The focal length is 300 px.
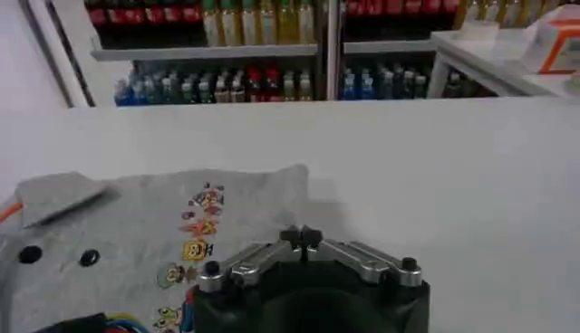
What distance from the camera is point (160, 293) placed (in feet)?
0.70

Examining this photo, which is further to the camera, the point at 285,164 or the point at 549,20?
the point at 549,20

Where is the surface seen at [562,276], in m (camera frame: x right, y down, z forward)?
(0.206, 0.080, 0.228)

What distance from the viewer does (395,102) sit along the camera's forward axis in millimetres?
505

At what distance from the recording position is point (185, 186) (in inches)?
11.67

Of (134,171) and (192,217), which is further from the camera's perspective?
(134,171)

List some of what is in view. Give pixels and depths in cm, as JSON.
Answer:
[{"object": "shirt", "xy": [164, 226], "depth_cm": 26.4}]

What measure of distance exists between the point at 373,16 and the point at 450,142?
92.1cm

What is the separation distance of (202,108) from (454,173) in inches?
15.37

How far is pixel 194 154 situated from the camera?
384mm

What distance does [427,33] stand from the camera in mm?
1157

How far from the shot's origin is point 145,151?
394mm

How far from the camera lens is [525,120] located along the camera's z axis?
445 millimetres

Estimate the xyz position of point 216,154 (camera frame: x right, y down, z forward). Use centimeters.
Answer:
(-9.9, -2.3, 38.3)

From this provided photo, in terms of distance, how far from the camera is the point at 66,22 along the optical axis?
1696 mm

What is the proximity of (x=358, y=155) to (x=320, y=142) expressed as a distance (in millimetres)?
56

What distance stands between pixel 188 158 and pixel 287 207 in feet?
0.55

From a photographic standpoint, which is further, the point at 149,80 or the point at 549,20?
the point at 149,80
